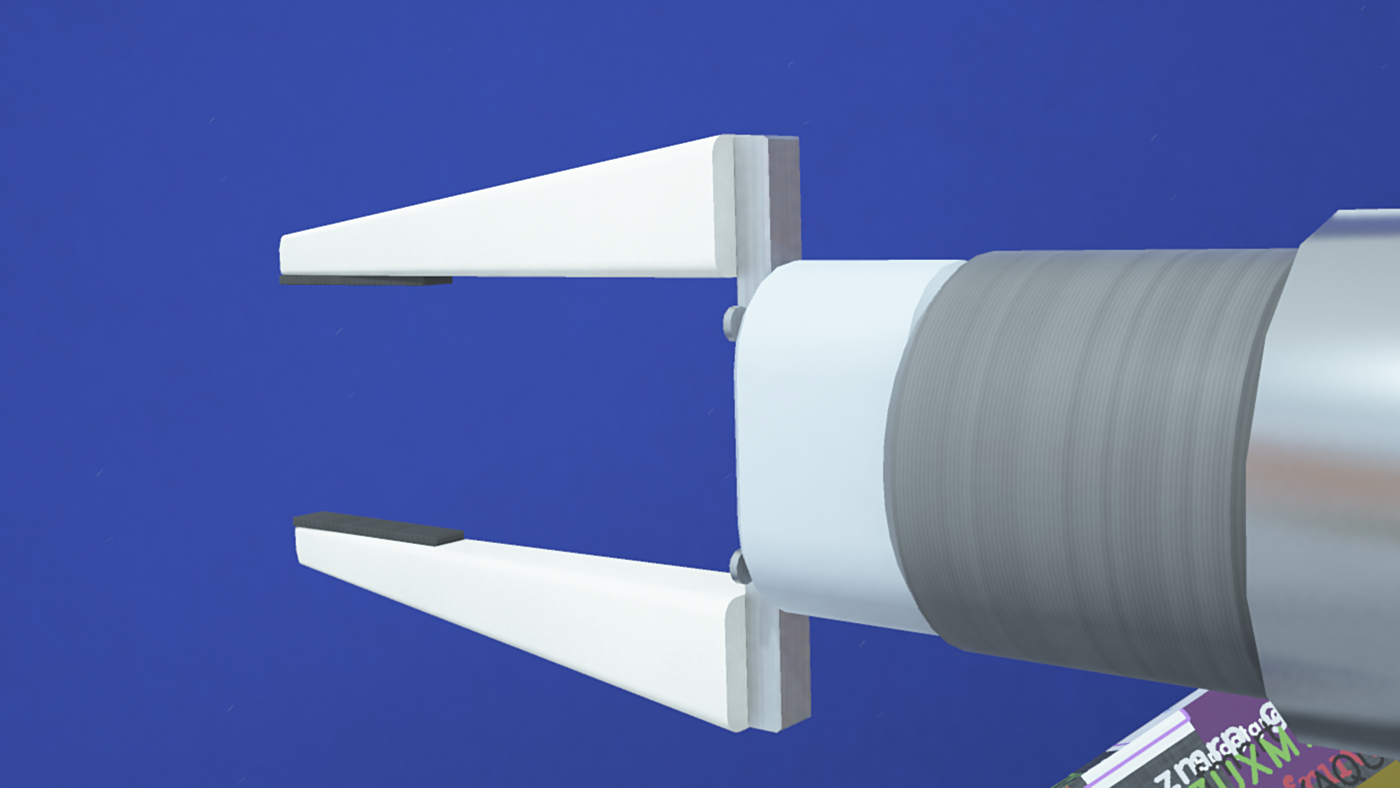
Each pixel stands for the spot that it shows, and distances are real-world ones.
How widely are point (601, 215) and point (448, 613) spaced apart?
0.077m

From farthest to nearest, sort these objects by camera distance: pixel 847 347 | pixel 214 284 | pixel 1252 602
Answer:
pixel 214 284
pixel 847 347
pixel 1252 602

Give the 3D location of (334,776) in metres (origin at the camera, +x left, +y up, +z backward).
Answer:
(0.274, -0.287, -1.232)

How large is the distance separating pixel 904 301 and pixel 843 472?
2.4 cm

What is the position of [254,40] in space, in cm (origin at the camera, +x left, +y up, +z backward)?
(37.4, 29.7, -137.8)

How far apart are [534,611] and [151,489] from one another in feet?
3.613

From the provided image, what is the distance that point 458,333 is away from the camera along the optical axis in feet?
4.313

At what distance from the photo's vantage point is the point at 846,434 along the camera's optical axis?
21.2 centimetres

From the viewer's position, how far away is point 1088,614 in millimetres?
186

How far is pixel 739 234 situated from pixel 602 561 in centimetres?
6.3

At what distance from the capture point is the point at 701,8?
4.532 feet

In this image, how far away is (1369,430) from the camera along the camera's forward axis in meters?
0.159

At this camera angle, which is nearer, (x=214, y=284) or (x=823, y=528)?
(x=823, y=528)

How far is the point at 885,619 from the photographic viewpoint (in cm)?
21.8

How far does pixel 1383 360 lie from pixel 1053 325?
1.53 inches

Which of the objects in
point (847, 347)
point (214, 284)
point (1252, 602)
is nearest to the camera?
point (1252, 602)

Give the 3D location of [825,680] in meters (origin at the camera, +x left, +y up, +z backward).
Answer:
(-0.095, -0.217, -1.245)

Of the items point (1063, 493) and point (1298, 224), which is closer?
point (1063, 493)

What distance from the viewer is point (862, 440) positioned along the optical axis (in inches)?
8.31

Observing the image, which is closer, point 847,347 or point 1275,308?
point 1275,308

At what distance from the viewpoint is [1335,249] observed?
17.3 cm

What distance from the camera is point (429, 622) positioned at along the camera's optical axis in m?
1.259
